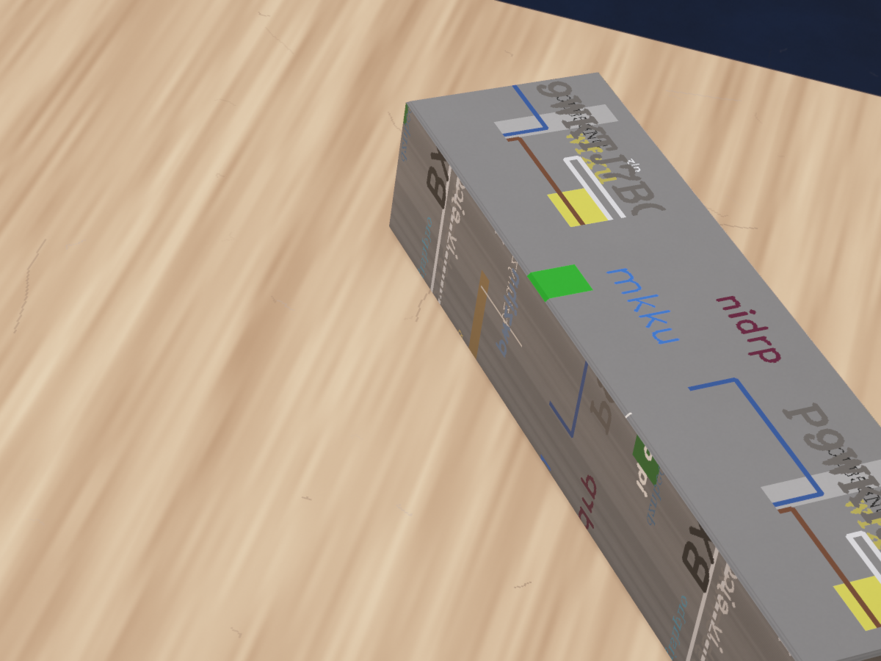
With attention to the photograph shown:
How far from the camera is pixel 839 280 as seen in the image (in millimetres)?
614

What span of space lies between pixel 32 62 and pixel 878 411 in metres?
0.223

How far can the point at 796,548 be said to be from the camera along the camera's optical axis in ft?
1.600

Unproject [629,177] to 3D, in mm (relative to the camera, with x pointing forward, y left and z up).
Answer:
(572, -41, 33)

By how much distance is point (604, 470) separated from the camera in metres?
0.524

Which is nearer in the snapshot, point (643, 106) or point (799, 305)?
point (799, 305)

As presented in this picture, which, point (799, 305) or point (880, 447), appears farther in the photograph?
point (799, 305)

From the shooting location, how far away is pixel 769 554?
0.485 meters

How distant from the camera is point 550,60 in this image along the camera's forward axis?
0.671m

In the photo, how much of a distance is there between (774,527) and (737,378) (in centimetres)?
4.3

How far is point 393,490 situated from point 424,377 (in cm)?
3.7

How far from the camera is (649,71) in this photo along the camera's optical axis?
672mm

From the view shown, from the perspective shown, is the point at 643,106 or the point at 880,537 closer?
the point at 880,537

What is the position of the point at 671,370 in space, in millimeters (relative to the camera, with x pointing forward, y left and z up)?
(523, -46, -8)

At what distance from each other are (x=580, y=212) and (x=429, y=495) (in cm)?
7.0

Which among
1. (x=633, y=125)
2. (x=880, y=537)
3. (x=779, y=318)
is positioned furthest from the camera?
(x=633, y=125)

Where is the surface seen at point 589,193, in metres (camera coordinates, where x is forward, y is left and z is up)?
(0.566, -0.032, 0.030)

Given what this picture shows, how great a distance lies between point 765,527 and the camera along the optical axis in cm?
49.1

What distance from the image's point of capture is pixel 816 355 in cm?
53.2

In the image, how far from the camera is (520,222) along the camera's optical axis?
0.555m

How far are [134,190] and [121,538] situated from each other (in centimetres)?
11.5

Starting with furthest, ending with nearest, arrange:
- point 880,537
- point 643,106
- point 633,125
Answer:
point 643,106
point 633,125
point 880,537

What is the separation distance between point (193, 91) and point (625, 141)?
119 mm
